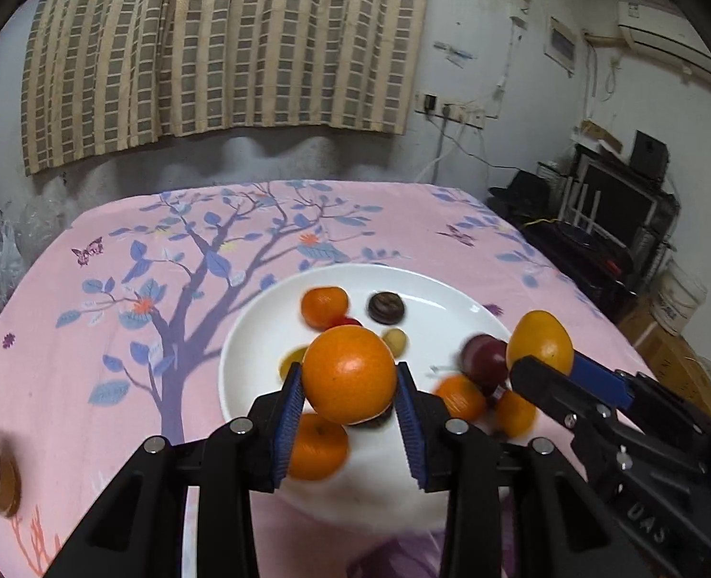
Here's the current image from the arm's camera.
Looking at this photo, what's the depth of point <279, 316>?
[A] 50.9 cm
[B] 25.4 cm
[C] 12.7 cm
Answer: B
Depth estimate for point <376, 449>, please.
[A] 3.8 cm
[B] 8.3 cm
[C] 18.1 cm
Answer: C
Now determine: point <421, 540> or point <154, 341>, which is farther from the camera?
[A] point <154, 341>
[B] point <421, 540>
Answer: A
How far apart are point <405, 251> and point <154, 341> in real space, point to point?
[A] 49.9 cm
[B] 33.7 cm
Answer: B
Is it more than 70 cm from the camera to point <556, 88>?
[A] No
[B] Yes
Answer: B
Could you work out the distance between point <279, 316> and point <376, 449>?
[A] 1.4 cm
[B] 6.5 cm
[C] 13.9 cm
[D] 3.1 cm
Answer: C
